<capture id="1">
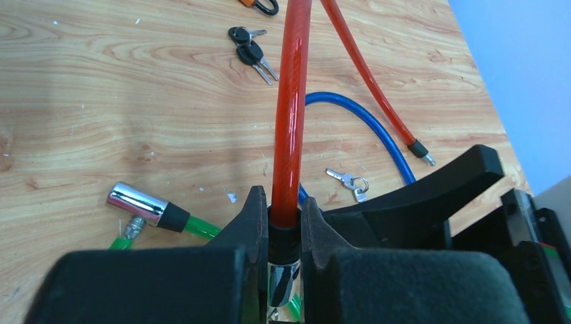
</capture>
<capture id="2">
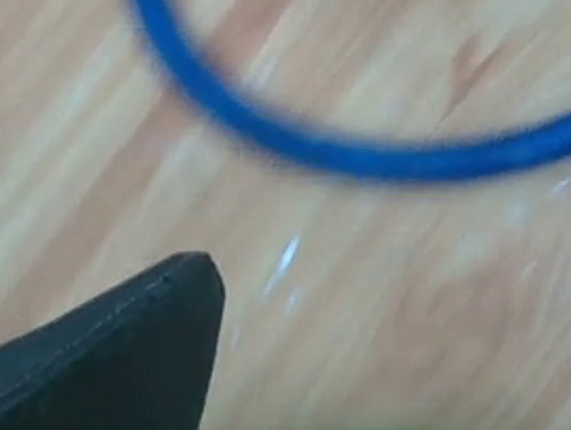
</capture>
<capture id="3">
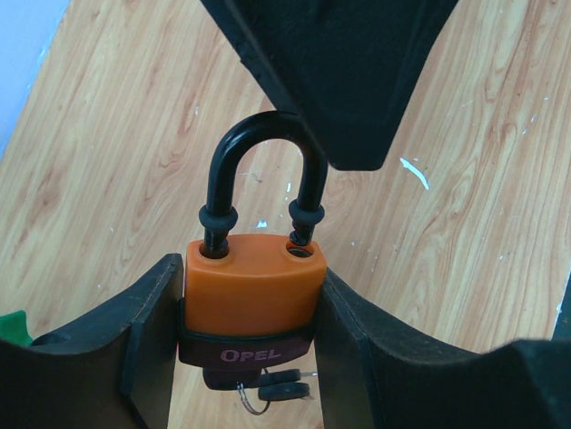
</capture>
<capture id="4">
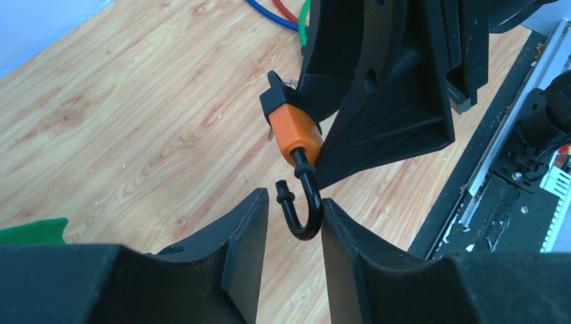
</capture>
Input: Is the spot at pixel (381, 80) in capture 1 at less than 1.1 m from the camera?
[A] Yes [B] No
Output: [A] Yes
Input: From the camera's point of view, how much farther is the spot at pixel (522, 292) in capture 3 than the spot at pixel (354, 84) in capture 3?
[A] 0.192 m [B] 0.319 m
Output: [A] 0.192 m
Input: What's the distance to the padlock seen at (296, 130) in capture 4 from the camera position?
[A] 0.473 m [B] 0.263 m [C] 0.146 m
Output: [C] 0.146 m
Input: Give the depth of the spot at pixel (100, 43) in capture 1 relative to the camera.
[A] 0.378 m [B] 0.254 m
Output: [B] 0.254 m
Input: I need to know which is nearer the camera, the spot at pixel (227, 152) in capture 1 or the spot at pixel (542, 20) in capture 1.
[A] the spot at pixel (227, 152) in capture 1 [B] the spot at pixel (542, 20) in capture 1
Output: [A] the spot at pixel (227, 152) in capture 1
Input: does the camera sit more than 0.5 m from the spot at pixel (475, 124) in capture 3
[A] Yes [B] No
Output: [B] No
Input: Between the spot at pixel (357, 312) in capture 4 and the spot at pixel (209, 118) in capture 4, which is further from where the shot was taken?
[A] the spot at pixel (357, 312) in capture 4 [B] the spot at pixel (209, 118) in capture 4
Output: [B] the spot at pixel (209, 118) in capture 4
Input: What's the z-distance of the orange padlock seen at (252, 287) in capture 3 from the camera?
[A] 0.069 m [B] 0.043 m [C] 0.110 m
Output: [C] 0.110 m
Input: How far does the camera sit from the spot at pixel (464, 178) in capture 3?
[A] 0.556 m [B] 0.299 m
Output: [B] 0.299 m
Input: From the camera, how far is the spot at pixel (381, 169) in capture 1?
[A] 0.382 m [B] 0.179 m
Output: [A] 0.382 m
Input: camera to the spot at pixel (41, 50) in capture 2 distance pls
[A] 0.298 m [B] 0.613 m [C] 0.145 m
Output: [A] 0.298 m
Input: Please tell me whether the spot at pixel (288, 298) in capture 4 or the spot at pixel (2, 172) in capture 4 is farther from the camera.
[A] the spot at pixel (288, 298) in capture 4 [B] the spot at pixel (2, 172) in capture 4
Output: [B] the spot at pixel (2, 172) in capture 4
